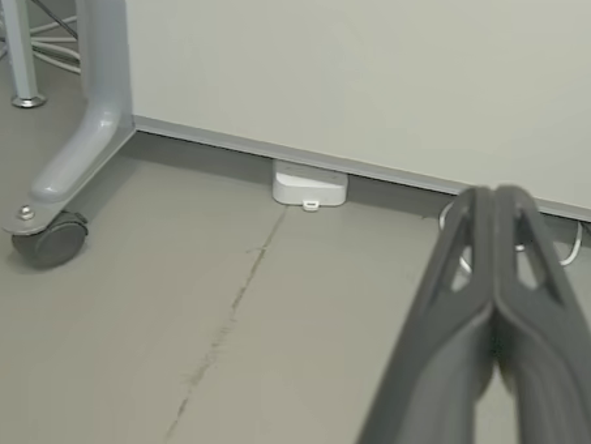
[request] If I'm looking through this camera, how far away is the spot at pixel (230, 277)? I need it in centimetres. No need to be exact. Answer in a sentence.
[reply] The spot at pixel (230, 277) has a depth from the camera of 78 centimetres.
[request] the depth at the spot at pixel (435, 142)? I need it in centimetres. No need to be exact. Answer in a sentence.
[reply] The photo places the spot at pixel (435, 142) at a depth of 77 centimetres.
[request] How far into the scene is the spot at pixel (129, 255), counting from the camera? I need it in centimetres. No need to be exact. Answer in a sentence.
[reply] The scene depth at the spot at pixel (129, 255) is 80 centimetres.
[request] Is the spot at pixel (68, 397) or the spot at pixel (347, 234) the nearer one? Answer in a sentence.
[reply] Looking at the spot at pixel (68, 397) and the spot at pixel (347, 234), the camera sits closer to the spot at pixel (68, 397).
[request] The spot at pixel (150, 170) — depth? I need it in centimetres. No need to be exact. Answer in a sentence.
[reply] In this image, the depth of the spot at pixel (150, 170) is roughly 91 centimetres.
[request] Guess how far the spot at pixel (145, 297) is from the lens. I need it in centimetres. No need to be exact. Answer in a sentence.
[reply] The spot at pixel (145, 297) has a depth from the camera of 75 centimetres.
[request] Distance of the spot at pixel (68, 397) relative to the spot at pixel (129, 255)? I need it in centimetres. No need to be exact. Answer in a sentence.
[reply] The vector from the spot at pixel (129, 255) to the spot at pixel (68, 397) has a length of 18 centimetres.
